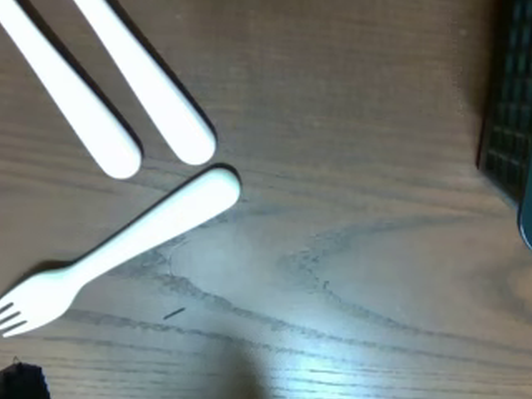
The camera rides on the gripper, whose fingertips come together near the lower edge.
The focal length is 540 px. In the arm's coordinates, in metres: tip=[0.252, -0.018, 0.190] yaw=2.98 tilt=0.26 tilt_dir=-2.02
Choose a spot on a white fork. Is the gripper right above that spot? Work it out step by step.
White fork: pixel (40, 300)
Spot straight below the gripper: (263, 189)
Gap right in the image: about -0.124 m
Gap up in the image: about -0.061 m
Image right, in the arm's axes = (cos(yaw), sin(yaw)) = (cos(2.98), sin(2.98)) = (-0.987, 0.161)
Image up, in the arm's axes = (-sin(yaw), cos(yaw)) = (-0.161, -0.987)
Move = gap right * image right + gap up * image up = -0.124 * (-0.987, 0.161) + (-0.061) * (-0.161, -0.987) = (0.132, 0.040) m
Target = tip + move = (0.252, -0.018) + (0.132, 0.040) = (0.384, 0.022) m
Distance to move = sqrt(0.132^2 + 0.040^2) = 0.138 m
Lined up (within 0.02 m)? 0.138 >= 0.02, so no
